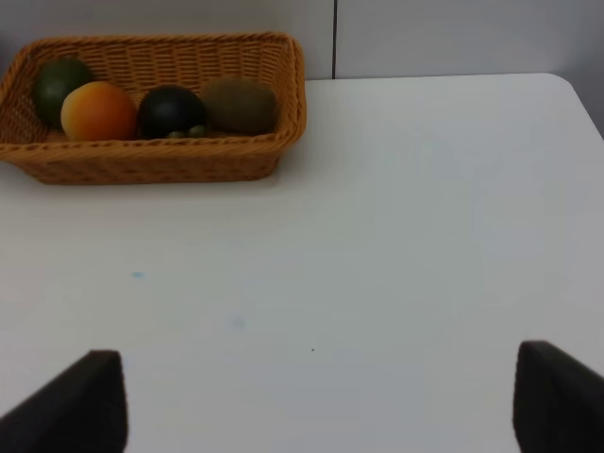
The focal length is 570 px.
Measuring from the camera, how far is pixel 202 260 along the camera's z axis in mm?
488

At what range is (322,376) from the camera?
40.9 centimetres

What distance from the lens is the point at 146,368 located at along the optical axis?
41.8 cm

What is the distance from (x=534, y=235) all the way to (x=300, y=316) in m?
0.219

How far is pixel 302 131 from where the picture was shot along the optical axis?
1.635ft

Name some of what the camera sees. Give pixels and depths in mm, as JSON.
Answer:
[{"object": "orange basket", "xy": [151, 156], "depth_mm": 488}]

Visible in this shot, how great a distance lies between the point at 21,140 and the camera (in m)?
0.553

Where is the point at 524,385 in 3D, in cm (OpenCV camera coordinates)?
(4.9, 3.4, 12.7)

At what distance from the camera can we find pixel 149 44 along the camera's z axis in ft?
1.997

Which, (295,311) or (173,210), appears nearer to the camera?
(295,311)

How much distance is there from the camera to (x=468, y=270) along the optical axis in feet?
1.548

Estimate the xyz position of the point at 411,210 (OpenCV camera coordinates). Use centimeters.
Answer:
(10.1, -1.8, 52.3)

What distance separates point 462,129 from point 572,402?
0.532m

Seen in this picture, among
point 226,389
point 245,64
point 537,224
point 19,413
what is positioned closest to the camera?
point 19,413

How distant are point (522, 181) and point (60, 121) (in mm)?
454

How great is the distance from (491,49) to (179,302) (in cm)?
45.0

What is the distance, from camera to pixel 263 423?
38.7cm

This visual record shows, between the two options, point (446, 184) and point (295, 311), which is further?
point (446, 184)
